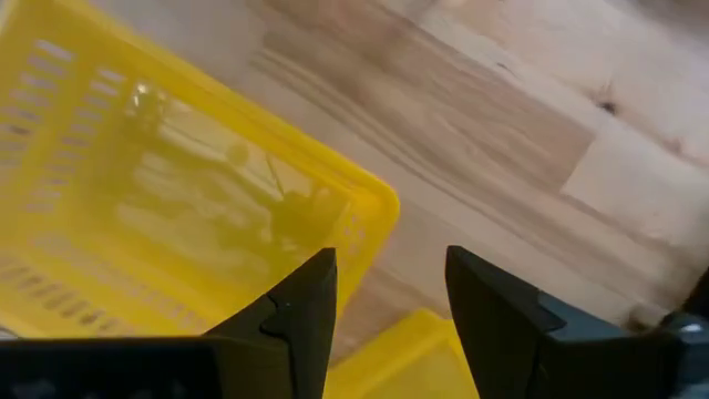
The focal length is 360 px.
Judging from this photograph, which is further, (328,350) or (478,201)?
(478,201)

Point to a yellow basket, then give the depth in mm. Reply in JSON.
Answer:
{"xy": [167, 211], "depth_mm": 186}

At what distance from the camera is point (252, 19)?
0.180 meters

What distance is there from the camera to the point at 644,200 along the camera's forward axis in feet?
0.607

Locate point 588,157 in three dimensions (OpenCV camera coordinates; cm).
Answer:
(11.7, -2.2, 18.4)

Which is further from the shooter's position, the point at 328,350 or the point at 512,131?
the point at 512,131

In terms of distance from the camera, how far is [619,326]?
189mm

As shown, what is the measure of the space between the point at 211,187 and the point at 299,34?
0.090 m

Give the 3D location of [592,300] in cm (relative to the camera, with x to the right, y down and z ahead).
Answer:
(12.2, 5.4, 18.9)

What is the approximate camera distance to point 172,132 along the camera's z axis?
18.2 centimetres

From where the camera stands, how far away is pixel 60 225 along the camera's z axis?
0.608ft

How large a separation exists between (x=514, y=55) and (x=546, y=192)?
7.2 centimetres

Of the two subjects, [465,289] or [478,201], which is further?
[478,201]

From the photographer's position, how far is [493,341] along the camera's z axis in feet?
0.248

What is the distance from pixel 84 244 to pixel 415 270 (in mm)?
175

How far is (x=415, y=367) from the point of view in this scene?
0.622 feet

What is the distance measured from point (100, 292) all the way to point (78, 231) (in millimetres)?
34

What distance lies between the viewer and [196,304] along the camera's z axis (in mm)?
189
